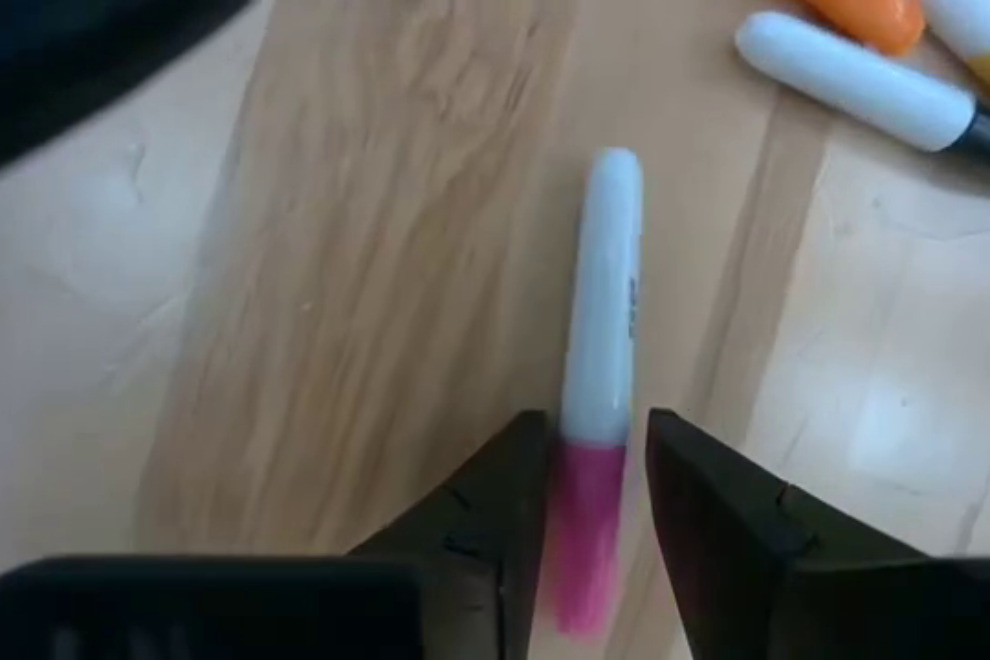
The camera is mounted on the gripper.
On the wrist camera, does the arm need to shift up or down to be pointed dead at the pink highlighter?
1. down
2. up
Answer: 2. up
